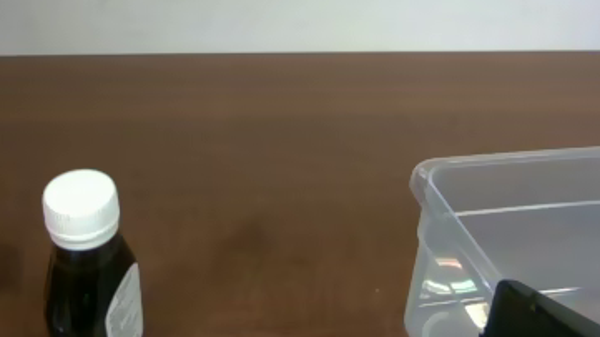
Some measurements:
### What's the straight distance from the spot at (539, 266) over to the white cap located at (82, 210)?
About 26.8 cm apart.

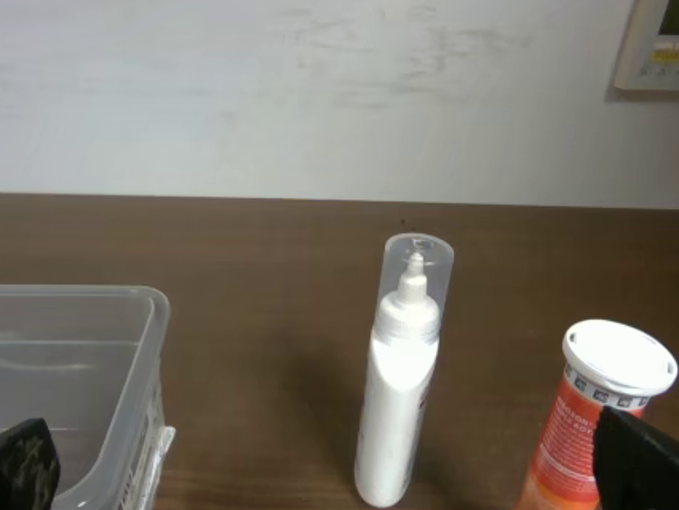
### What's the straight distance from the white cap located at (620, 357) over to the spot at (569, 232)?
About 44.0 cm apart.

